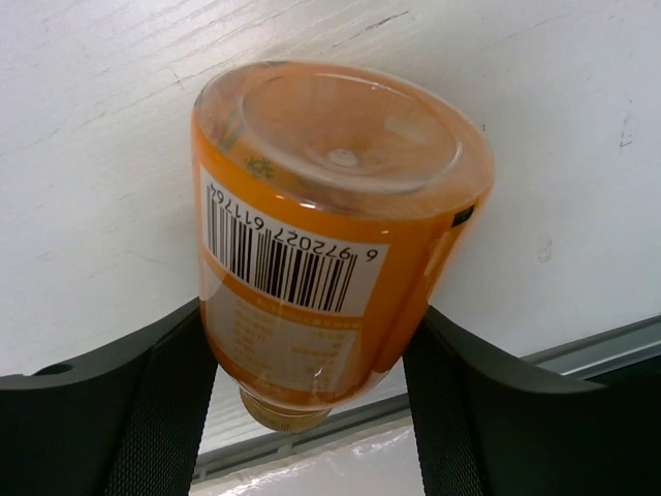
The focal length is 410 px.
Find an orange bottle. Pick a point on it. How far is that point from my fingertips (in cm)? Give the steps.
Where the fingertips would meet: at (313, 299), depth ≈ 14.9 cm
Orange bottle: at (331, 239), depth ≈ 8.0 cm
Forward = object depth - fingertip depth = 8.0 - 14.9 = -6.9 cm
Right of the fingertips ≈ 0.6 cm
Down from the fingertips ≈ -1.9 cm
Straight-line distance = √(forward² + right² + down²) = √((-6.9)² + 0.6² + (-1.9)²) = 7.2 cm
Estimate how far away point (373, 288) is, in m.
0.088
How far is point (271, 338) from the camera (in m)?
0.097
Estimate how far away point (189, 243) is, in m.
0.148
